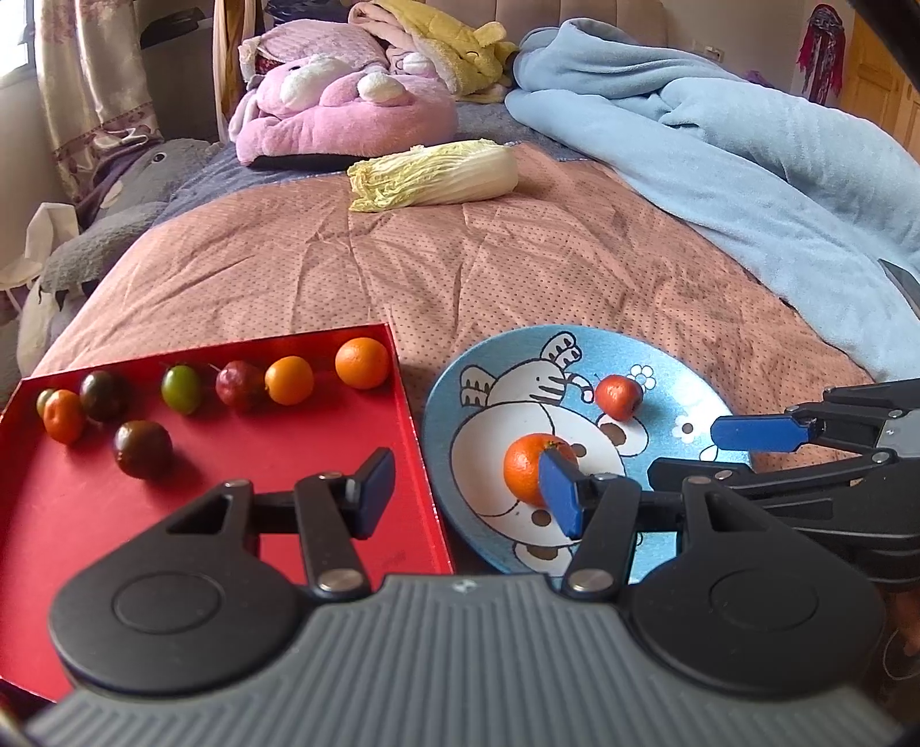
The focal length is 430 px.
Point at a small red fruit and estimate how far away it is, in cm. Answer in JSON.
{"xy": [618, 395], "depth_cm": 26.7}
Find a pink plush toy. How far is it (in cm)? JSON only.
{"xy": [311, 104], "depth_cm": 55.5}
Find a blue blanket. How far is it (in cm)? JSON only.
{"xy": [803, 214], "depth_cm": 38.6}
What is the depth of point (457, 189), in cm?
48.7
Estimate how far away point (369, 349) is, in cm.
26.8
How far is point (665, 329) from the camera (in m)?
0.34
